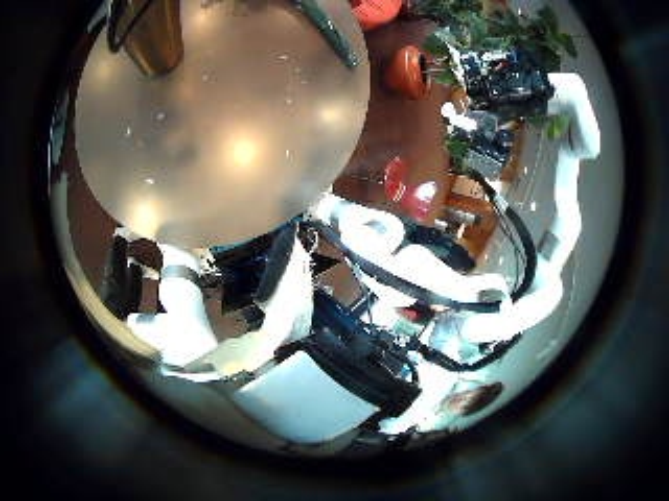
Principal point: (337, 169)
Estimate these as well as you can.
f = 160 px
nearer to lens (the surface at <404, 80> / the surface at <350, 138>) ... the surface at <350, 138>
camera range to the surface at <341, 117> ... 48.2cm
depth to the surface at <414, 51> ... 133.2cm
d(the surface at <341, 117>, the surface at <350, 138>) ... 7.6cm
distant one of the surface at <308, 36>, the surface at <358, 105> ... the surface at <358, 105>
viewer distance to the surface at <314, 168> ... 44.8cm
